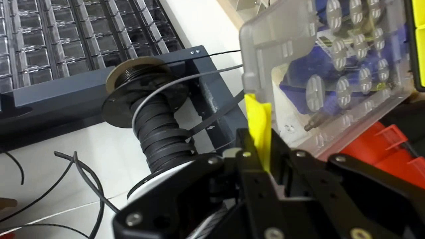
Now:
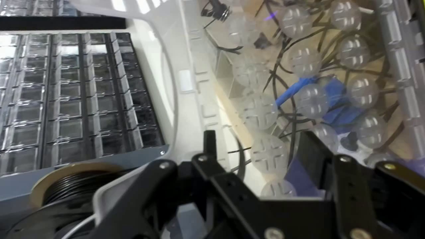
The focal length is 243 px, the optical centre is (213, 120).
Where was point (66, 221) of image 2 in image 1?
[137, 97]
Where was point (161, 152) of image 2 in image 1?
[191, 52]
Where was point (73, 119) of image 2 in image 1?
[106, 36]
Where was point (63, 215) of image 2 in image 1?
[137, 91]
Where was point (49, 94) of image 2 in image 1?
[78, 15]
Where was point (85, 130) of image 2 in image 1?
[118, 44]
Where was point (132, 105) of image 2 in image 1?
[153, 21]
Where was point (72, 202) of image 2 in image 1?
[143, 80]
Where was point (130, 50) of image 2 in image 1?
out of view
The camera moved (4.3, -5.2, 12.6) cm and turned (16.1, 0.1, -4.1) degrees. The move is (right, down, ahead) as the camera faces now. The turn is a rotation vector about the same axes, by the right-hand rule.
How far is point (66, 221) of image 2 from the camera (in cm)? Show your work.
Same point in image 1: (137, 97)
Lens distortion: small
Corrected for the turn = (137, 97) rotated by (-16.1, -0.1, 4.1) degrees = (135, 160)
Shift in x = 135 − 66 = 69 px
Pixels from centre = 135 − 213 = -78 px
Depth = (focal length × move right − pixels from centre × move ahead) ÷ shift = (243 × 4.3 − (-78) × 12.6) ÷ 69 = (1044.9 − (-982.8)) ÷ 69 = 2027.7 ÷ 69 = 29.4 cm
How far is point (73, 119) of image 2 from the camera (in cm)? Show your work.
Same point in image 1: (106, 36)
Lens distortion: small
Corrected for the turn = (106, 36) rotated by (-16.1, -0.1, 4.1) degrees = (115, 100)
Shift in x = 115 − 73 = 42 px
Pixels from centre = 115 − 213 = -98 px
Depth = (focal length × move right − pixels from centre × move ahead) ÷ shift = (243 × 4.3 − (-98) × 12.6) ÷ 42 = (1044.9 − (-1234.8)) ÷ 42 = 2279.7 ÷ 42 = 54.3 cm
